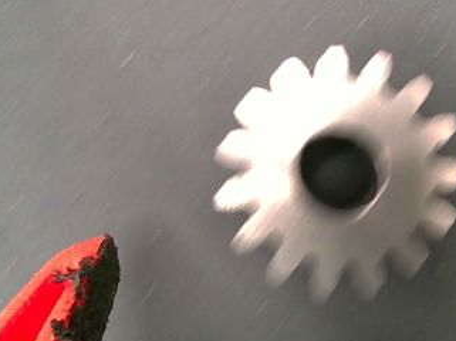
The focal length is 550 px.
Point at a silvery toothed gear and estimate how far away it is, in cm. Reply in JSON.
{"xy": [331, 152], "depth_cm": 11.3}
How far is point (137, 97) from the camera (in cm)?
12.0
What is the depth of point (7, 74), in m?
0.12
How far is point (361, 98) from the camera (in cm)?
9.3
